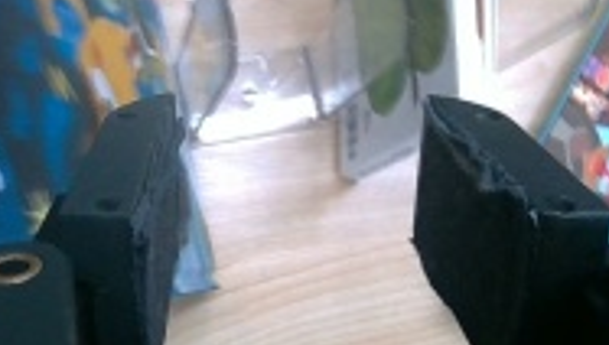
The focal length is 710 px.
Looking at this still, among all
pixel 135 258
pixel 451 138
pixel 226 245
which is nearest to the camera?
pixel 135 258

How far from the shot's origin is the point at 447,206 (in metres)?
0.10

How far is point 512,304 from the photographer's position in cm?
8.3

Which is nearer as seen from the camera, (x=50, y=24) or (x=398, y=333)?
(x=50, y=24)

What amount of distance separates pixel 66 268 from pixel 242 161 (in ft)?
1.08

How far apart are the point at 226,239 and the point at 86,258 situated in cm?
31.3

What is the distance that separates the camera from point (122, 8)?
315 millimetres

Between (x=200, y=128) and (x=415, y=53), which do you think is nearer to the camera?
(x=415, y=53)

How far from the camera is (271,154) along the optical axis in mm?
404

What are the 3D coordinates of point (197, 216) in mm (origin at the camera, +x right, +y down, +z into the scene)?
(-57, 23, 366)

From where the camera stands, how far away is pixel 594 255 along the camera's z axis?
79 millimetres

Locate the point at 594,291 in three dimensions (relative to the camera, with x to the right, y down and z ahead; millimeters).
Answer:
(31, 13, 80)

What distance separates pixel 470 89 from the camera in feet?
0.96

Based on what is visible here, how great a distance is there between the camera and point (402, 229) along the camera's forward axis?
0.42m

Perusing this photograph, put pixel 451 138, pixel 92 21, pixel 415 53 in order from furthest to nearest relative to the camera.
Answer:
pixel 415 53 > pixel 92 21 > pixel 451 138

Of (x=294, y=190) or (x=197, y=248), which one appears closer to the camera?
(x=197, y=248)

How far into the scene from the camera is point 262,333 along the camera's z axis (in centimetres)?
38.3

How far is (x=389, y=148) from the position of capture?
35.3 cm

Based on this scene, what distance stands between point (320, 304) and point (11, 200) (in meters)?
0.25

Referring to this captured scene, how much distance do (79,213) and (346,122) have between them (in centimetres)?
33.3

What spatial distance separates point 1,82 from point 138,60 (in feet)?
0.46

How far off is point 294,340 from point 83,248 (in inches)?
12.74

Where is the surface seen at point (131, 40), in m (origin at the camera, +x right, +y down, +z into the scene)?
(-0.079, -0.060, 0.314)
